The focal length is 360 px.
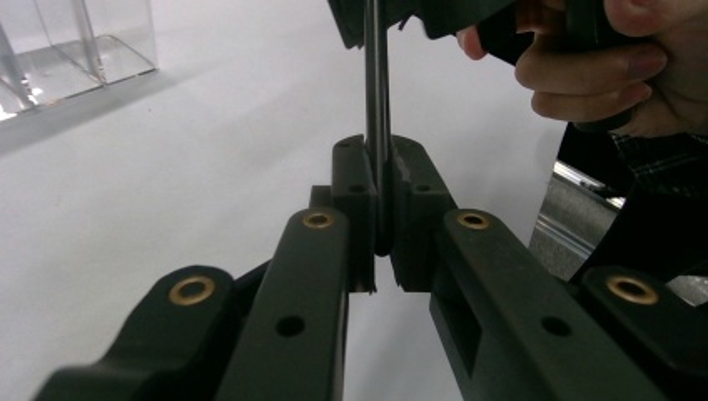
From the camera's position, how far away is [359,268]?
0.09 metres

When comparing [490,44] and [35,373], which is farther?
[490,44]

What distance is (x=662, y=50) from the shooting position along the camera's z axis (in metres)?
0.16

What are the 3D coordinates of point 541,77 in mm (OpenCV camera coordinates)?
(94, -61, 180)

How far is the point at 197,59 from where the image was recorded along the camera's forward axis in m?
0.29

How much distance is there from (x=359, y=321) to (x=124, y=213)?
0.442 ft

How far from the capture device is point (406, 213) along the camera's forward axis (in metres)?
0.08

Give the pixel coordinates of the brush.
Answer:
(376, 101)

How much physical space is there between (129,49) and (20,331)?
0.18m

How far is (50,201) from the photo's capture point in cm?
18.1

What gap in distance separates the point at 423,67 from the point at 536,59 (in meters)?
0.23

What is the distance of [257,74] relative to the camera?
0.30 meters

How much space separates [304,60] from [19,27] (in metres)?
0.20

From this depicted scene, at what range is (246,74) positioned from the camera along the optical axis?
297 millimetres

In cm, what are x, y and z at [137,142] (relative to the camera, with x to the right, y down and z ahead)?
(-13.3, -3.5, 22.1)

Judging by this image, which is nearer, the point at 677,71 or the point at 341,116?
the point at 677,71

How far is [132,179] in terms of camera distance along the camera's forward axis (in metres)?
0.20

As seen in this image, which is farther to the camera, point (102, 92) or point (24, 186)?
point (102, 92)
